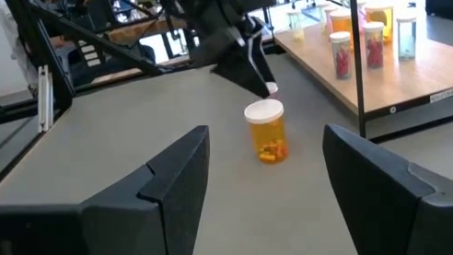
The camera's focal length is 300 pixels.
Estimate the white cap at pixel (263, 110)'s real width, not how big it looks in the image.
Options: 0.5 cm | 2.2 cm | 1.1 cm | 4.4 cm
4.4 cm

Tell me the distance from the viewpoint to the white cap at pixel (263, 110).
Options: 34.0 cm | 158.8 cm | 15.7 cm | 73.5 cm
34.0 cm

